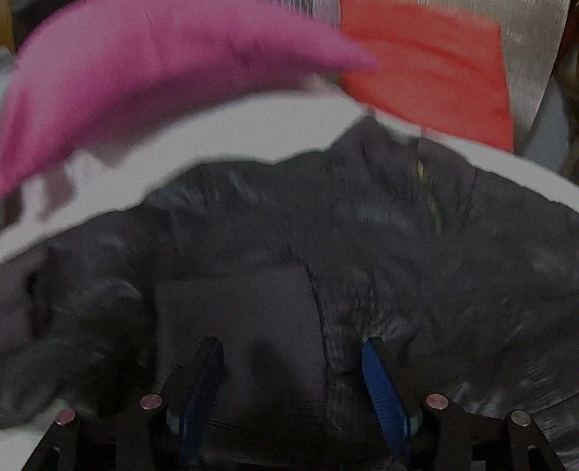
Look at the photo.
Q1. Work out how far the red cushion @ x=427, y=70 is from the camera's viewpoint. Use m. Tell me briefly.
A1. 0.451 m, roughly.

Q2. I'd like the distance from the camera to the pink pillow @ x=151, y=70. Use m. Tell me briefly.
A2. Close to 0.219 m.

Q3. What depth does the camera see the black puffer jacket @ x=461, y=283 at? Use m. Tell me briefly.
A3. Approximately 0.147 m.

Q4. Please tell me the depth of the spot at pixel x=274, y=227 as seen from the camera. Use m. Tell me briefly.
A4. The depth is 0.169 m.

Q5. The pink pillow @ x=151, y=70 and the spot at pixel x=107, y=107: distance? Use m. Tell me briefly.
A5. approx 0.051 m

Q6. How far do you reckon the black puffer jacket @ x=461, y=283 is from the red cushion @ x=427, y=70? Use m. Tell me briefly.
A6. Around 0.475 m.

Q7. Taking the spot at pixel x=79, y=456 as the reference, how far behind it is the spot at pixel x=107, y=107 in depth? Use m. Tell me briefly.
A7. The spot at pixel x=107, y=107 is farther by 0.173 m.

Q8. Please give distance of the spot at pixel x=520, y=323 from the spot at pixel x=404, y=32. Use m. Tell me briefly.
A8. Roughly 0.567 m in a straight line.

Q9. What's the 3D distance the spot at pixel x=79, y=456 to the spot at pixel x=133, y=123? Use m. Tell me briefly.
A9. ~0.301 m

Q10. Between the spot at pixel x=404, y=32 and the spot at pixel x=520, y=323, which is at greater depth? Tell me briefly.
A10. I think the spot at pixel x=404, y=32.

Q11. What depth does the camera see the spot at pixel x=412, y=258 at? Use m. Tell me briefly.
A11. I'd say 0.157 m.

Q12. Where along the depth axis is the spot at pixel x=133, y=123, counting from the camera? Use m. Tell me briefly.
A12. It's roughly 0.267 m from the lens.

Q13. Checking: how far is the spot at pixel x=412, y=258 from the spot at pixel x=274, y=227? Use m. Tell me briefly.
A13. Estimated: 0.079 m.

